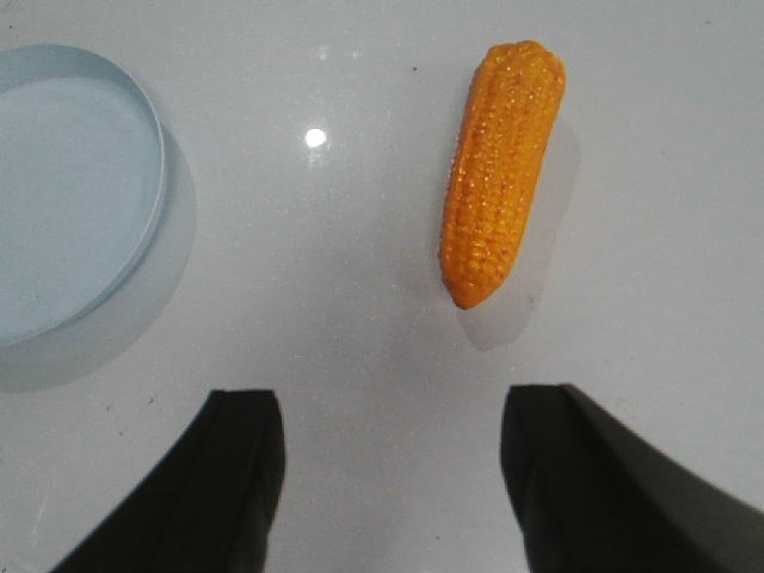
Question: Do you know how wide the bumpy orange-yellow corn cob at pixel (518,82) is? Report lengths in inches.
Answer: about 1.6in

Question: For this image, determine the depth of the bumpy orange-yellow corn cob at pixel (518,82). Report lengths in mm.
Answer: about 283mm

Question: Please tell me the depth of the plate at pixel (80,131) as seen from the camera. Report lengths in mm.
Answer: about 356mm

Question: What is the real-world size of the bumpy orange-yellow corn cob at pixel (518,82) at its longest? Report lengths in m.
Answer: about 0.135m

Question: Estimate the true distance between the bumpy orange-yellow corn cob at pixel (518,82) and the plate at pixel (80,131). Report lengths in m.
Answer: about 0.257m

